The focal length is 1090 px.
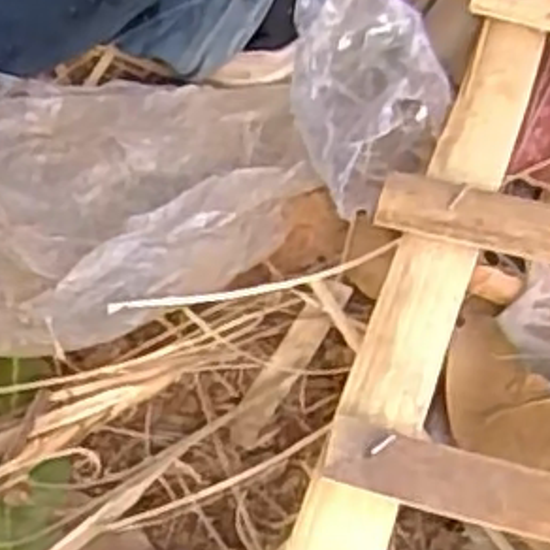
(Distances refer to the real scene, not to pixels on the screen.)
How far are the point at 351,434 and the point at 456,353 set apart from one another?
0.118 meters

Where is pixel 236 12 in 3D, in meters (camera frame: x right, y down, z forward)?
(-0.019, -0.131, 0.545)

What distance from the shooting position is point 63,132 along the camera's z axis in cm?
53.7

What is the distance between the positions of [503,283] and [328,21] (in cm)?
16.5

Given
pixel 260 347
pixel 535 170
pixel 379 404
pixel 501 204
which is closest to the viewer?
pixel 379 404

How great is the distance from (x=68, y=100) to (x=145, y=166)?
5.1 centimetres

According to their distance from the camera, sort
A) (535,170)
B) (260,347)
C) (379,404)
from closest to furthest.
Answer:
(379,404)
(260,347)
(535,170)

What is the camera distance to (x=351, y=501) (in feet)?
1.200

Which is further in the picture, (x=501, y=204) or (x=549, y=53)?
(x=549, y=53)

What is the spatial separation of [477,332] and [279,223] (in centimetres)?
10.4

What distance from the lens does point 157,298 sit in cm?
46.8

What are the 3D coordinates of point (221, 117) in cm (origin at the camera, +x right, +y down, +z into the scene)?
(-2.6, -7.8, 53.9)

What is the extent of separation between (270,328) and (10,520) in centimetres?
14.0

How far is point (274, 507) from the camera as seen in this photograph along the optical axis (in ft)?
1.477

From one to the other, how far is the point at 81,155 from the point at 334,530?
0.834ft

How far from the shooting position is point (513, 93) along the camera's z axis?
19.77 inches

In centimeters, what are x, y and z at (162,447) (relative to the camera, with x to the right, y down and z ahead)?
(-4.8, 7.4, 46.5)

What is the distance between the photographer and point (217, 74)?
1.867 feet

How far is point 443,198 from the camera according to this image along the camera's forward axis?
44.8 centimetres

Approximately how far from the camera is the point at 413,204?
0.445 m

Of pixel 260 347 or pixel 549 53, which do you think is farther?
pixel 549 53

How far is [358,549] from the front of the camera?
360 millimetres
